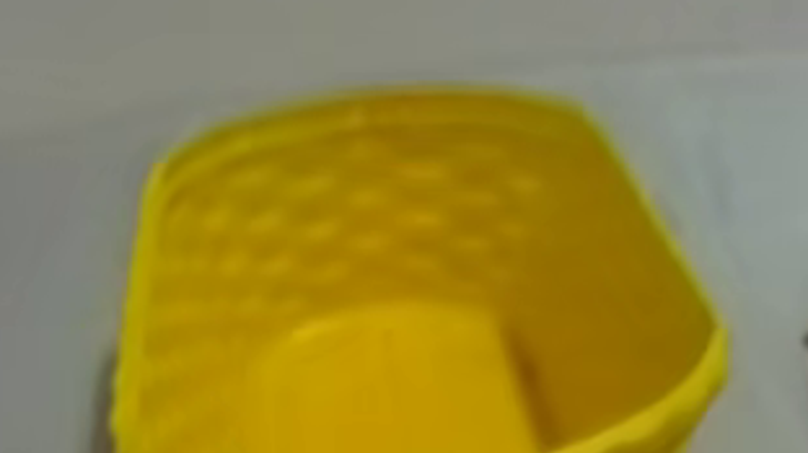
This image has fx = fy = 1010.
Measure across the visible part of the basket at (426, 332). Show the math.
True span: about 19.4 cm
Opposite edges: (115, 436), (688, 272)
Span in pixels = sqrt((688 - 115)^2 + (436 - 272)^2) = 596 px
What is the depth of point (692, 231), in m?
0.54
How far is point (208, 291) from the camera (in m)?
0.44
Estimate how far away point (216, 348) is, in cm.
44.1
